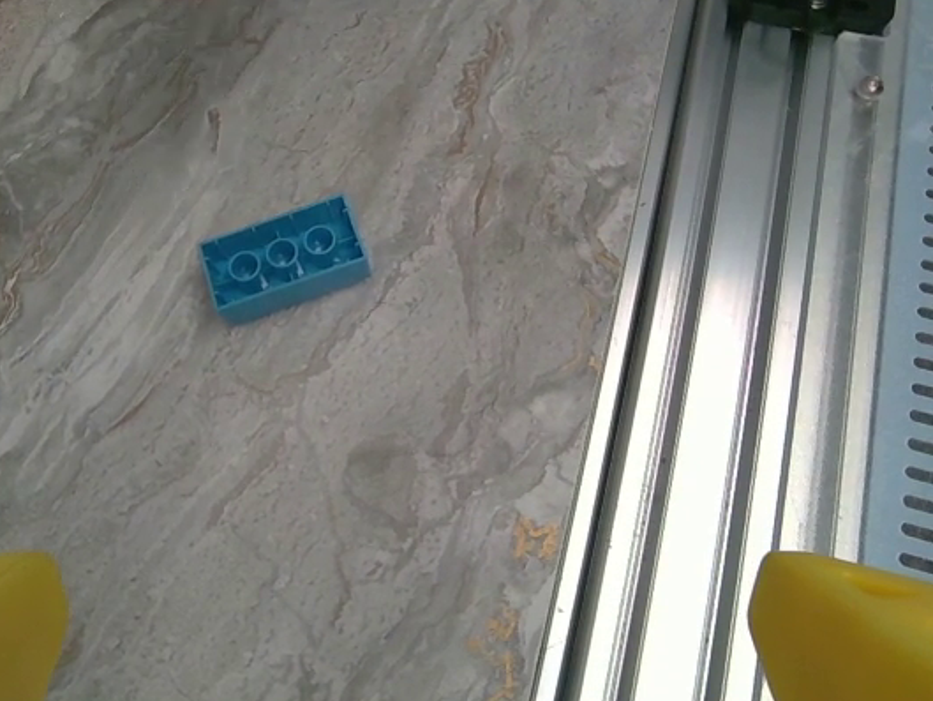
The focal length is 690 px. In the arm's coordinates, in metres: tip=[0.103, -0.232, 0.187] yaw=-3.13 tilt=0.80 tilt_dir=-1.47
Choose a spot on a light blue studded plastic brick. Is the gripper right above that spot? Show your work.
Light blue studded plastic brick: pixel (302, 255)
Spot straight below the gripper: (445, 586)
Error right in the image ~ -0.056 m
Error up in the image ~ 0.128 m
Image right, in the arm's axes = (cos(yaw), sin(yaw)) = (cos(-3.13), sin(-3.13)) = (-1.000, -0.012)
Image up, in the arm's axes = (-sin(yaw), cos(yaw)) = (0.012, -1.000)
Move = error right * image right + error up * image up = -0.056 * (-1.000, -0.012) + 0.128 * (0.012, -1.000) = (0.058, -0.127) m
Target = tip + move = (0.103, -0.232) + (0.058, -0.127) = (0.161, -0.359) m
Distance to move = sqrt(0.058**2 + (-0.127)**2) = 0.140 m
Lined up (within 0.02 m)? 0.140 >= 0.02, so no
